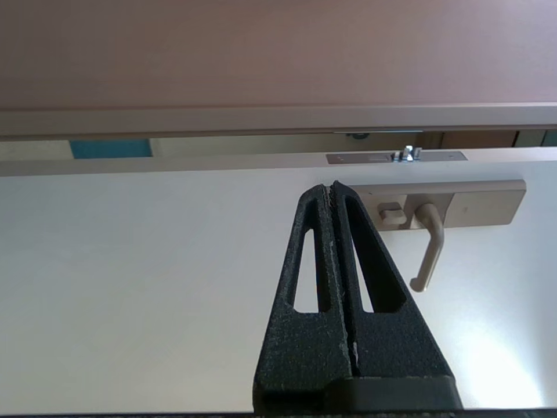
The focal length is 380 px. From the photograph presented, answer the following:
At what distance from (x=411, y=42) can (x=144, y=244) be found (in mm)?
501

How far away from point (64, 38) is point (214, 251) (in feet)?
1.159

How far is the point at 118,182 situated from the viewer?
504mm

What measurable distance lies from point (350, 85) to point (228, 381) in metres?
0.621

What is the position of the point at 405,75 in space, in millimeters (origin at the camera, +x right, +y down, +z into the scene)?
(201, -211, 590)

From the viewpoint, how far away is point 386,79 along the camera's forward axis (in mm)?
591

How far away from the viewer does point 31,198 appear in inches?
19.94

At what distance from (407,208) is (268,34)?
326mm

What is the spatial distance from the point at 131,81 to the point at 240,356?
522mm

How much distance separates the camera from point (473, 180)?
0.573 metres

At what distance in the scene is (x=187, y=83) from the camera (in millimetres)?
563

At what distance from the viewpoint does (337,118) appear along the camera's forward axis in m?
0.591

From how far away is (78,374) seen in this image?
0.729 metres

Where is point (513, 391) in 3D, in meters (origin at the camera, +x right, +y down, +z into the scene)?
(0.605, 0.468, 0.930)

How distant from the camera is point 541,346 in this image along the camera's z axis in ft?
2.740

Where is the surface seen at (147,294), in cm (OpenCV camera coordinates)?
(-21.3, 13.9, 62.0)

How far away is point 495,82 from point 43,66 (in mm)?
683

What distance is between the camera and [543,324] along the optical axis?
789mm
